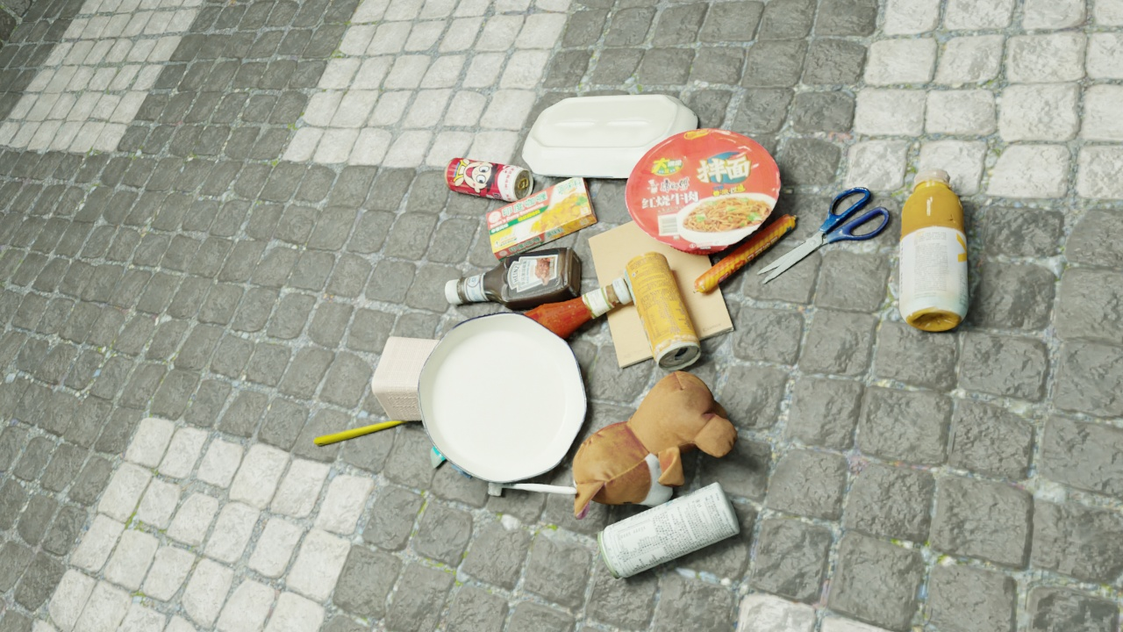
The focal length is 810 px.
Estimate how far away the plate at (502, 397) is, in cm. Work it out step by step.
Edge pixels: (502, 312), (502, 483)
Real size across the line of sight ≈ 20.9 cm
Apparent size = 483 - 312 = 171 px
Depth = focal length * real size / apparent size = 810 * 20.9 / 171 = 99.0 cm
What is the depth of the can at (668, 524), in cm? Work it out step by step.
Edge pixels: (601, 556), (732, 505)
Real size across the line of sight ≈ 15.3 cm
Apparent size = sqrt((732 - 601)^2 + (556 - 505)^2) = 141 px
Depth = focal length * real size / apparent size = 810 * 15.3 / 141 = 87.9 cm
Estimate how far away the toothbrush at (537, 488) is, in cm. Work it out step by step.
Edge pixels: (487, 489), (576, 491)
Real size across the line of sight ≈ 10.4 cm
Apparent size = sqrt((576 - 487)^2 + (491 - 489)^2) = 89 px
Depth = focal length * real size / apparent size = 810 * 10.4 / 89 = 94.7 cm
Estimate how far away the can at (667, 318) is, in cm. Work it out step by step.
Edge pixels: (641, 254), (682, 368)
Real size across the line of sight ≈ 14.9 cm
Apparent size = sqrt((682 - 641)^2 + (368 - 254)^2) = 121 px
Depth = focal length * real size / apparent size = 810 * 14.9 / 121 = 99.7 cm
